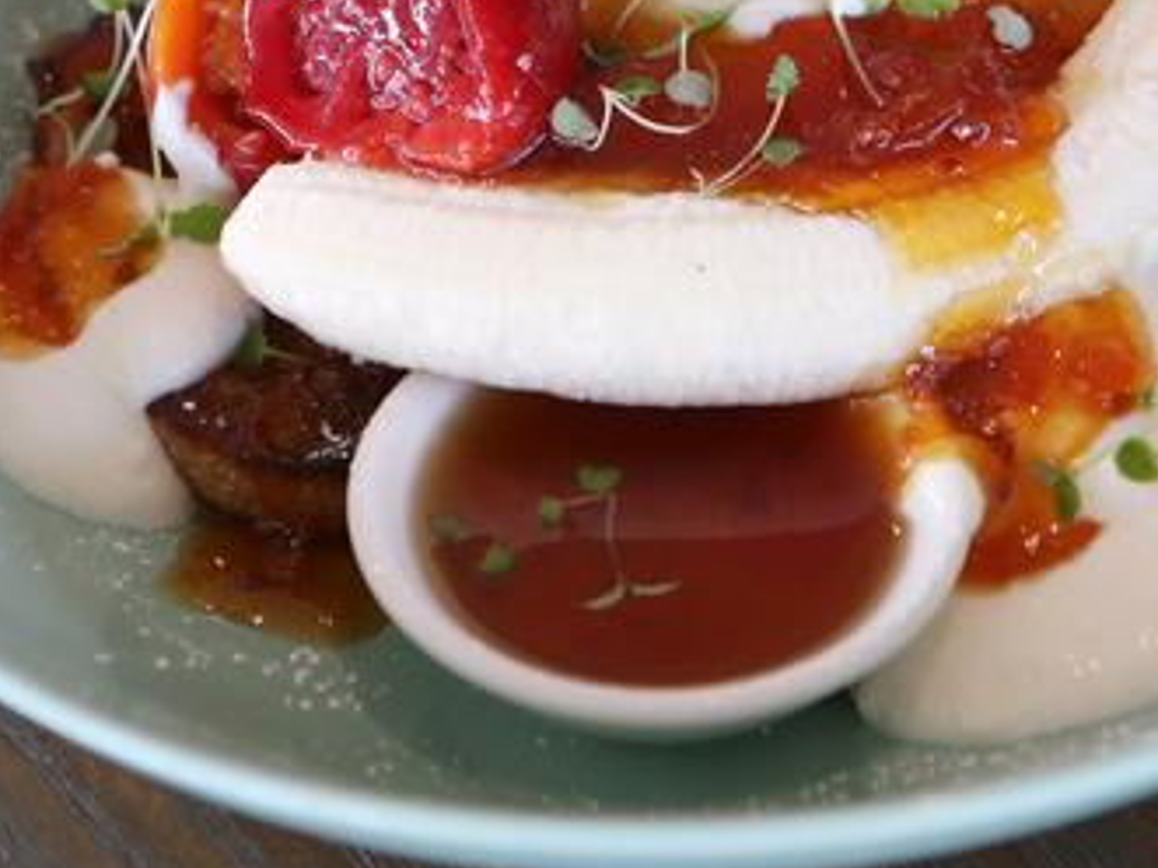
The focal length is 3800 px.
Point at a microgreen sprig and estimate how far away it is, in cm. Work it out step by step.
Position in the image: (767, 138)
Edges: (715, 194), (799, 64)
Size in the image = √((799 − 715)² + (194 − 64)²) = 155 px
True size ≈ 2.0 cm
Depth = focal length × true size ÷ size in the image = 3800 × 2.0 ÷ 155 = 49.0 cm
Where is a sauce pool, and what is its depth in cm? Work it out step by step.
Position in the image: (659, 533)
Edges: (425, 526), (897, 533)
Size in the image = √((897 − 425)² + (533 − 526)²) = 472 px
True size ≈ 5.9 cm
Depth = focal length × true size ÷ size in the image = 3800 × 5.9 ÷ 472 = 47.5 cm
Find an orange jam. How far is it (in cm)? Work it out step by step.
Position in the image: (841, 89)
Edges: (512, 173), (1086, 33)
Size in the image = √((1086 − 512)² + (173 − 33)²) = 591 px
True size ≈ 7.7 cm
Depth = focal length × true size ÷ size in the image = 3800 × 7.7 ÷ 591 = 49.5 cm
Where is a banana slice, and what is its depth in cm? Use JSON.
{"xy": [778, 264], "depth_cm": 47.7}
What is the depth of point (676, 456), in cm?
48.4
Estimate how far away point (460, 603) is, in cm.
46.9
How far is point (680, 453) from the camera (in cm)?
48.5
